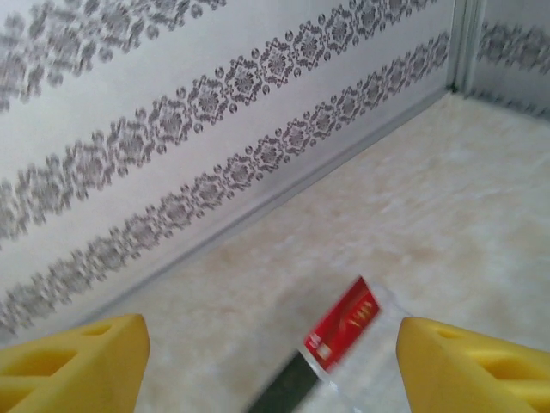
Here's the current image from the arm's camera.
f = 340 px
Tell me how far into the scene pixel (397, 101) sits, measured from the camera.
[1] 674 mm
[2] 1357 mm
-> 1
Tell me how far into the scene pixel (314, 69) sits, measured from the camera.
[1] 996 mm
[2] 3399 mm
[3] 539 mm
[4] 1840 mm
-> 3
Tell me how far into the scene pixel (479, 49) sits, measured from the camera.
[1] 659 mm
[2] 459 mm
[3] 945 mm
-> 1
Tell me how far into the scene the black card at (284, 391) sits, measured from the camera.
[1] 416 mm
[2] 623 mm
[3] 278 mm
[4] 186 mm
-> 3
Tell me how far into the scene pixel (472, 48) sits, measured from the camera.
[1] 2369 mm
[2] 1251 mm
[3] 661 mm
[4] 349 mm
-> 3
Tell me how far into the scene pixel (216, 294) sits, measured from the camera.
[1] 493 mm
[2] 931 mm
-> 1
